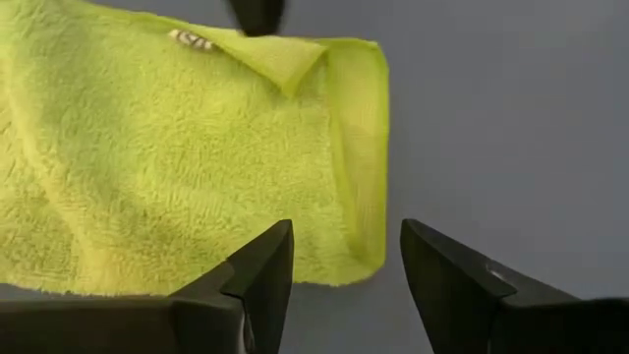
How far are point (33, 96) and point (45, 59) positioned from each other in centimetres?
1.8

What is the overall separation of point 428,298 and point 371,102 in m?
0.099

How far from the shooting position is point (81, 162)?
134 mm

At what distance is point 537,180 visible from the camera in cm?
15.7

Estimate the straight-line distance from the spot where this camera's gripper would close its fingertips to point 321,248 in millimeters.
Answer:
31

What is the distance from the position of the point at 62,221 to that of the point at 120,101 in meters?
0.056

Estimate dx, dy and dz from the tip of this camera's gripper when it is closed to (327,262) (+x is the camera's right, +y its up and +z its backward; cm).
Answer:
(-0.6, -1.6, -2.7)

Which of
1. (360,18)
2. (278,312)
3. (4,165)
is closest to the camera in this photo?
(278,312)

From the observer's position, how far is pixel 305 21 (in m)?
0.185

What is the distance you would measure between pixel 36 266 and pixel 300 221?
0.107 m

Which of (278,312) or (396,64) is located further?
(396,64)

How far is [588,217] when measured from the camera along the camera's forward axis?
15.2 cm

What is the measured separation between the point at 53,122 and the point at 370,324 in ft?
0.521

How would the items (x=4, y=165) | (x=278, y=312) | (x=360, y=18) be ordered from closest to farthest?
(x=278, y=312), (x=4, y=165), (x=360, y=18)

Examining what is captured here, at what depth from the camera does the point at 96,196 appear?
0.132 meters

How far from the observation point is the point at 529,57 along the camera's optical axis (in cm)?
18.3

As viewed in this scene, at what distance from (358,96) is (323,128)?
24mm

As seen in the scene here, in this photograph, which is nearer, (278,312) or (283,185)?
(278,312)

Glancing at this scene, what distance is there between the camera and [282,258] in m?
0.086

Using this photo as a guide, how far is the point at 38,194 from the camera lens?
0.130 m

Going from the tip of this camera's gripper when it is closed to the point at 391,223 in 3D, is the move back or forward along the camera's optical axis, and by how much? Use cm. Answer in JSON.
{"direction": "forward", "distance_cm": 3.6}

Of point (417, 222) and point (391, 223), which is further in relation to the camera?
point (391, 223)

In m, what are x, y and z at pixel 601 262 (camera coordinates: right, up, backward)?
(0.131, -0.038, -0.145)

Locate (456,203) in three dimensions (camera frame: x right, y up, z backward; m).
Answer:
(0.066, -0.011, -0.151)

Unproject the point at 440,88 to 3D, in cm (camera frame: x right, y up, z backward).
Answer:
(6.8, 5.0, -17.3)

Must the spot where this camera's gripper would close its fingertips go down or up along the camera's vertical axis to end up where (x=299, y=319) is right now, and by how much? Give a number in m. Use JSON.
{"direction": "down", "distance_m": 0.038}

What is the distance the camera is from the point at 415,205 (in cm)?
15.0
